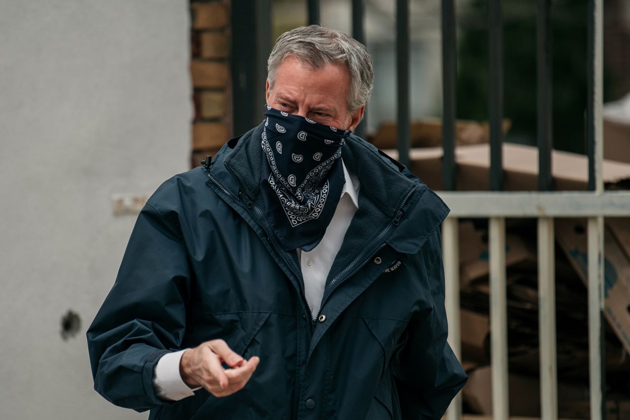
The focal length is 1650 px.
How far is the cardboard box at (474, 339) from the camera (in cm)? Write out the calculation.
Edge pixels: (475, 312), (474, 362)
Actual size ≈ 21.5 cm
Apparent size = √((475 − 474)² + (362 − 312)²) = 50 px
Distance = focal length × actual size / apparent size = 1650 × 21.5 / 50 = 709.5 cm
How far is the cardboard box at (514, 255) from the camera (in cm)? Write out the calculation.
Edge pixels: (459, 255), (533, 255)
Actual size ≈ 32.5 cm
Apparent size = 533 − 459 = 74 px
Distance = focal length × actual size / apparent size = 1650 × 32.5 / 74 = 724.7 cm
